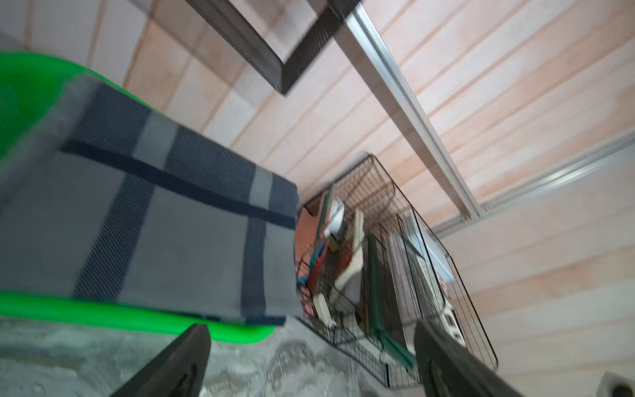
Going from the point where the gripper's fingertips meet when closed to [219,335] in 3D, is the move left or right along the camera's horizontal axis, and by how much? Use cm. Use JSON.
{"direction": "left", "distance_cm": 10.1}

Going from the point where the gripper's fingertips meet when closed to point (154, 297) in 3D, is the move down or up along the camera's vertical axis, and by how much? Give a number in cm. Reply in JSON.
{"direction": "down", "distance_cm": 3.3}

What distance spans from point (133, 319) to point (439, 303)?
0.480 m

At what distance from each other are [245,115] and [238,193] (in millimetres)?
216

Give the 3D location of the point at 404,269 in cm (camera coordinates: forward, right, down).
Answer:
(50.6, 21.0, 14.5)

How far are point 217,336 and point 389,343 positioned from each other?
0.366 meters

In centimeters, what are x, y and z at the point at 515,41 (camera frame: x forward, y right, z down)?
(39.6, 36.2, -26.7)

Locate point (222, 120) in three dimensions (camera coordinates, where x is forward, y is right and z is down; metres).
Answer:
(0.458, -0.185, -0.156)

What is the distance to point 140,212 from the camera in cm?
22.2

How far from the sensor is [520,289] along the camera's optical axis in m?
0.612

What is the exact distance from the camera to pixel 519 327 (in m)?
0.587

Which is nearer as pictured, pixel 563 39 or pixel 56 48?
pixel 56 48

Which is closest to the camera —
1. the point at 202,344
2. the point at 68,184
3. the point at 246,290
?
the point at 202,344

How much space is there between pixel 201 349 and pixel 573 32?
2.208 feet

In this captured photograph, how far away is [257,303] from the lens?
0.877 ft

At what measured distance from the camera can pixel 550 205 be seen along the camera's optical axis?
63.4cm

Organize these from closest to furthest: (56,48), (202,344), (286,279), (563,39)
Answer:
1. (202,344)
2. (286,279)
3. (56,48)
4. (563,39)

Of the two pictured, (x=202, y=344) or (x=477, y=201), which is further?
(x=477, y=201)

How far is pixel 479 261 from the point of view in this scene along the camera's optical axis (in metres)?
0.700

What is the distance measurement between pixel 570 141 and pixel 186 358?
2.824 feet

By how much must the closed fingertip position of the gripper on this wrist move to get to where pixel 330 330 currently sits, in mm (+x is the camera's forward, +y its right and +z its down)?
(385, 39, 208)

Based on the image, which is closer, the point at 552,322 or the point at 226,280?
the point at 226,280

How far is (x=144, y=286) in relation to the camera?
0.204m

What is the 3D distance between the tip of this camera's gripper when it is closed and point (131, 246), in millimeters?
203

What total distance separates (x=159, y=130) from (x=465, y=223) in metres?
0.838

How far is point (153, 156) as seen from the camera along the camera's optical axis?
9.98 inches

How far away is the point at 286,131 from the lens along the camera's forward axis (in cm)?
49.0
